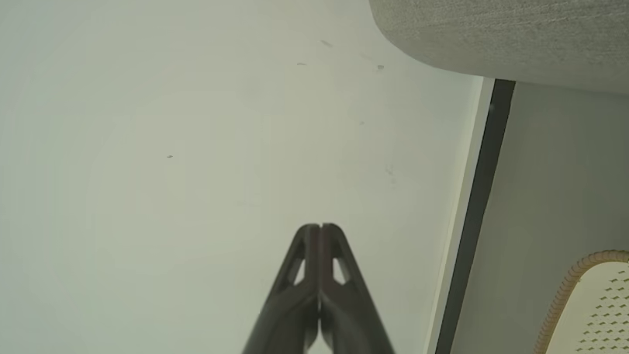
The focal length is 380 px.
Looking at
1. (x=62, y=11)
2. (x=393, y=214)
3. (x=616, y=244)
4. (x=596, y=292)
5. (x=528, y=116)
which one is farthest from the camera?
(x=393, y=214)

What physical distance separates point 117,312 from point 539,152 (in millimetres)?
807

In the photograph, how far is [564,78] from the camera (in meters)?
0.249

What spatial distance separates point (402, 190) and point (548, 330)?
1.141 ft

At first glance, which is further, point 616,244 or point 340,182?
point 340,182

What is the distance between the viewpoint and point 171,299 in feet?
2.330

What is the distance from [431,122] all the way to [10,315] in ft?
2.751

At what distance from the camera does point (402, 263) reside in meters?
0.744

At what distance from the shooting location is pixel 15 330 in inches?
26.89

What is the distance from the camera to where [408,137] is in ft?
2.147

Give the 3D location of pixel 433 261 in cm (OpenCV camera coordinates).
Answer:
(24.6, 17.3, 75.0)

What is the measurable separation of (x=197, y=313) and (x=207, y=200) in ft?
0.807

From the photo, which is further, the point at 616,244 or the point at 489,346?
the point at 489,346

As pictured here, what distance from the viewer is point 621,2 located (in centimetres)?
15.3

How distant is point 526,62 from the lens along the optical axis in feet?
0.846

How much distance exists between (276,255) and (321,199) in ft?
0.454

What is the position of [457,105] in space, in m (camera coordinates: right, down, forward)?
(0.244, -0.122, 0.645)

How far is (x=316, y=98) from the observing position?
61.7 cm

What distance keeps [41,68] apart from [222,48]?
254 millimetres

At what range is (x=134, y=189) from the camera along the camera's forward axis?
63.2cm

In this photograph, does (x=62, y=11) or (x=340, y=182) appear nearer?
(x=62, y=11)

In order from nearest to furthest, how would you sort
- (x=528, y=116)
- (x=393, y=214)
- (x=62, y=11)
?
(x=62, y=11) < (x=528, y=116) < (x=393, y=214)

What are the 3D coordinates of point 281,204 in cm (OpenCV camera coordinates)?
(-5.9, 5.0, 67.2)
